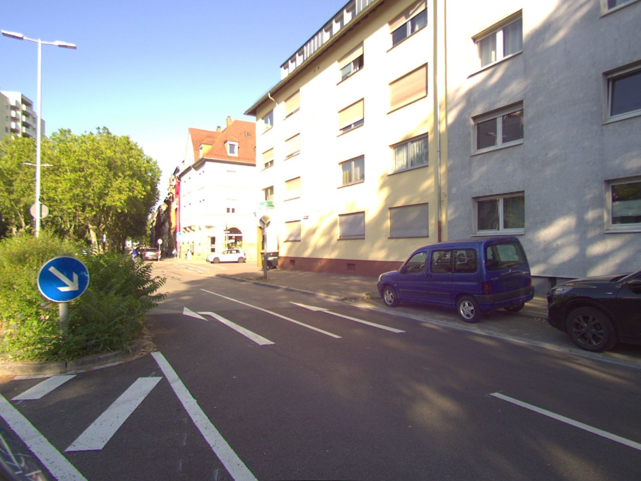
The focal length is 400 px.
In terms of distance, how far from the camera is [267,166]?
30.6 metres

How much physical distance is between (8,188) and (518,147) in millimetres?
57470

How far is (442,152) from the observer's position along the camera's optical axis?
1523 cm

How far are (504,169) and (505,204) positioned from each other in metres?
1.16

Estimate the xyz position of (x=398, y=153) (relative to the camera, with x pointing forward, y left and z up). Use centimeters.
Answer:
(1777, -348, 375)

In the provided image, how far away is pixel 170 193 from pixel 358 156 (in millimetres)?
55861

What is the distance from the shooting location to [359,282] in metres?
17.4

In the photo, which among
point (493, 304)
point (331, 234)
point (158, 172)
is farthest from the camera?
point (158, 172)

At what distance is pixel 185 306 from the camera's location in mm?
10443

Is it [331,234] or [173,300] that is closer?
[173,300]

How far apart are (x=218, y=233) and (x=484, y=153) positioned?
37.7 metres

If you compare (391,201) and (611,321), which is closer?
(611,321)

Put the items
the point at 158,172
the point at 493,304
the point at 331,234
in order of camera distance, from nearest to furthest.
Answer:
1. the point at 493,304
2. the point at 331,234
3. the point at 158,172

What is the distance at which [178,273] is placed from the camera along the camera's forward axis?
28040 mm

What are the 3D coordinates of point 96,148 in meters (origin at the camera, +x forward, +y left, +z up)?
(40.43, 22.71, 9.05)

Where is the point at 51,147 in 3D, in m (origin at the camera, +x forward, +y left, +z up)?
(41.77, 28.26, 9.51)

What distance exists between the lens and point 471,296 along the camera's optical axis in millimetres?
8712

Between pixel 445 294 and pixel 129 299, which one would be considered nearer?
pixel 129 299

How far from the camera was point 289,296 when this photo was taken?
45.1 feet

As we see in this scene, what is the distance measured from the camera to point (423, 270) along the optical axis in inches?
381

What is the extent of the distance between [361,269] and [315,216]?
5.35 meters

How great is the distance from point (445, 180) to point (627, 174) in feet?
19.5

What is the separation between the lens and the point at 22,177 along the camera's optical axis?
4364 centimetres
